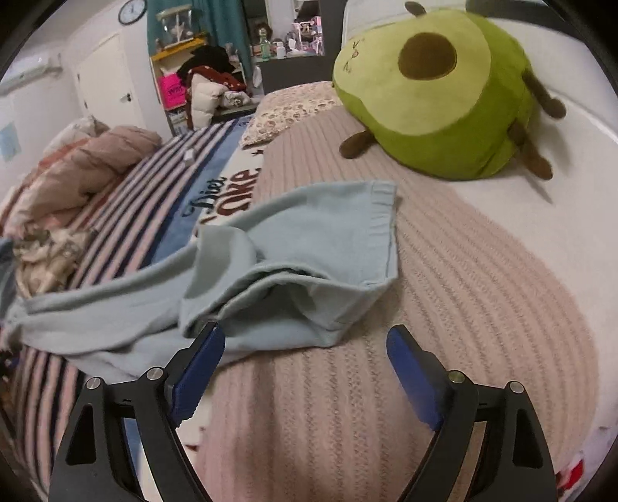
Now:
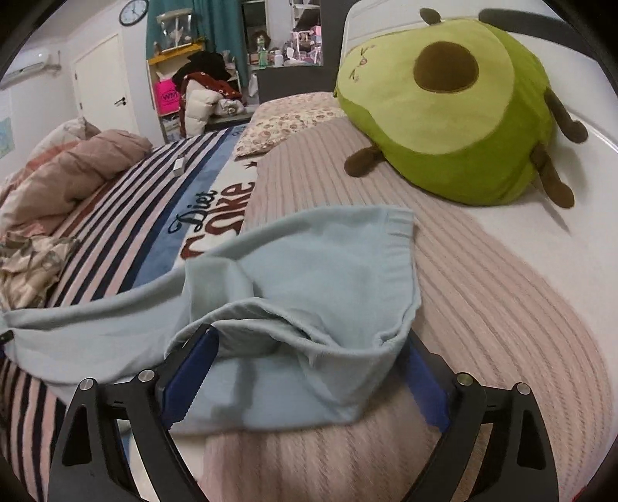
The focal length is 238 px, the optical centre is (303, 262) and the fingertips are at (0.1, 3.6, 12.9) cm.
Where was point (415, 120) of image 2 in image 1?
[400, 106]
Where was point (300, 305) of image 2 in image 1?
[298, 261]
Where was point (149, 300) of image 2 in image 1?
[165, 274]
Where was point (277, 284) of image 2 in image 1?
[279, 247]
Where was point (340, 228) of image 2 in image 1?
[333, 199]
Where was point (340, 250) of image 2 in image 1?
[332, 217]
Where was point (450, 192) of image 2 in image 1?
[434, 169]
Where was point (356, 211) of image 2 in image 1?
[346, 185]
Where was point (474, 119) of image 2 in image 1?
[453, 102]
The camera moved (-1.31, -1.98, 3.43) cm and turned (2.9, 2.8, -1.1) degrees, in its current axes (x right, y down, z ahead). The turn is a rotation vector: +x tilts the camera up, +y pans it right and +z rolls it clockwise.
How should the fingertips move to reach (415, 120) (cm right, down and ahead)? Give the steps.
Same point in image 1: (400, 106)
Lens distortion: large, but it mostly cancels out here
Without the rotation = (400, 106) rotated by (-2.9, -2.8, 1.1) degrees = (387, 127)
Disparity in x = 387 − 415 = -28 px
Pixels from centre = 387 − 303 = 84 px
Depth = (focal length × move right − pixels from centre × move ahead) ÷ disparity = (238 × (-1.31) − 84 × 3.43) ÷ (-28) = (-311.78 − 288.12) ÷ (-28) = -599.9 ÷ (-28) = 21.4 cm
Right of the camera ≈ 12.8 cm
Down from the camera ≈ -16.2 cm
From the fingertips = (right, down, depth) − fingertips = (12.8, -16.2, 21.4) − (0.1, 3.6, 12.9) = (12.7, -19.8, 8.5) cm
Between the fingers? no
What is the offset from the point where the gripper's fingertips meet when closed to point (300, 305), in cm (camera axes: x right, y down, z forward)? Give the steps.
Same point in image 1: (298, 261)
Lens distortion: small
Without the rotation = (298, 261) rotated by (-2.9, -2.8, 1.1) degrees = (286, 273)
Disparity in y = 273 − 305 = -32 px
Pixels from centre = 273 − 262 = 11 px
Depth = (focal length × move down − pixels from centre × move ahead) ÷ disparity = (238 × (-1.98) − 11 × 3.43) ÷ (-32) = (-471.24 − 37.73) ÷ (-32) = -508.97 ÷ (-32) = 15.9 cm
Right of the camera = (x − centre x) × depth ÷ focal length = (300 − 303) × 15.9 ÷ 238 = -0.2 cm
Down from the camera = (y − centre y) × depth ÷ focal length = (305 − 262) × 15.9 ÷ 238 = 2.9 cm
From the fingertips = (right, down, depth) − fingertips = (-0.2, 2.9, 15.9) − (0.1, 3.6, 12.9) = (-0.3, -0.7, 3.0) cm
Between the fingers? no
